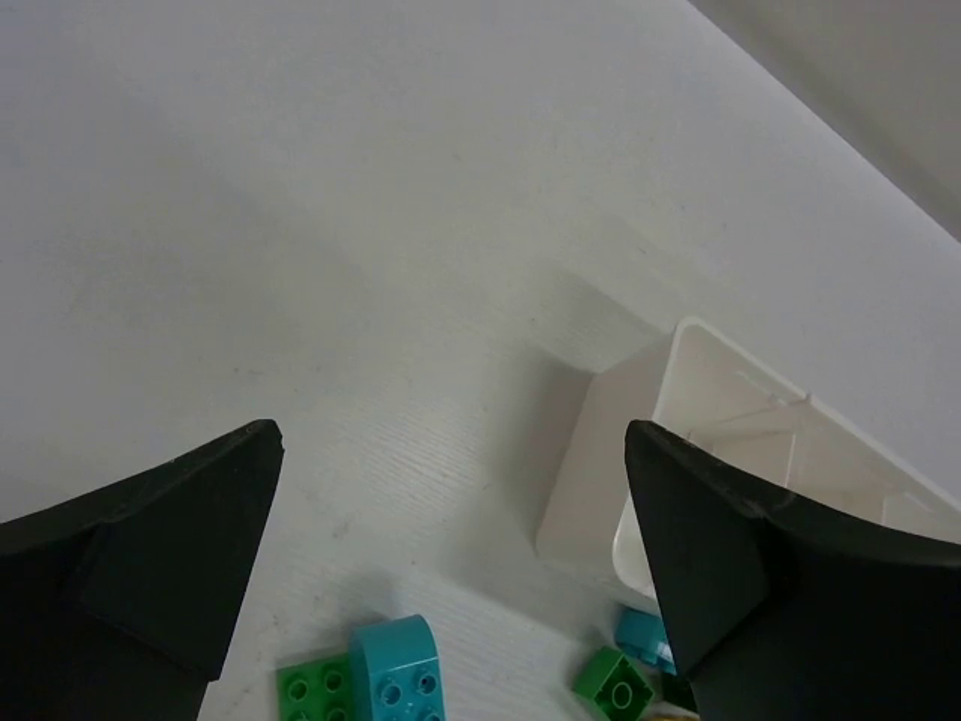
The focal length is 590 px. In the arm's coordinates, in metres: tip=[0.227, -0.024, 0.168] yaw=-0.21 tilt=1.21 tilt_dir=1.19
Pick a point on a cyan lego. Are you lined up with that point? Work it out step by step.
Cyan lego: at (395, 664)
Where the gripper would land if lowered straight down: (337, 485)
Offset right in the image ≈ 0.021 m
Offset up in the image ≈ -0.077 m
Image right, in the arm's axes = (cos(yaw), sin(yaw)) = (cos(-0.21), sin(-0.21)) = (0.978, -0.208)
Image up, in the arm's axes = (-sin(yaw), cos(yaw)) = (0.208, 0.978)
Move = offset right * image right + offset up * image up = 0.021 * (0.978, -0.208) + (-0.077) * (0.208, 0.978) = (0.005, -0.080) m
Goal = tip + move = (0.227, -0.024) + (0.005, -0.080) = (0.232, -0.104) m
Distance to move = sqrt(0.005^2 + (-0.080)^2) = 0.080 m
Lined up (within 0.02 m)? 0.080 >= 0.02, so no
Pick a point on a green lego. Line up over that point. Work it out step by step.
Green lego: at (316, 690)
Where the gripper would land if lowered straight down: (337, 485)
Offset right in the image ≈ -0.005 m
Offset up in the image ≈ -0.093 m
Image right, in the arm's axes = (cos(yaw), sin(yaw)) = (cos(-0.21), sin(-0.21)) = (0.978, -0.208)
Image up, in the arm's axes = (-sin(yaw), cos(yaw)) = (0.208, 0.978)
Move = offset right * image right + offset up * image up = -0.005 * (0.978, -0.208) + (-0.093) * (0.208, 0.978) = (-0.024, -0.090) m
Goal = tip + move = (0.227, -0.024) + (-0.024, -0.090) = (0.203, -0.114) m
Distance to move = sqrt((-0.024)^2 + (-0.090)^2) = 0.093 m
Already lined up (within 0.02 m)? 0.093 >= 0.02, so no
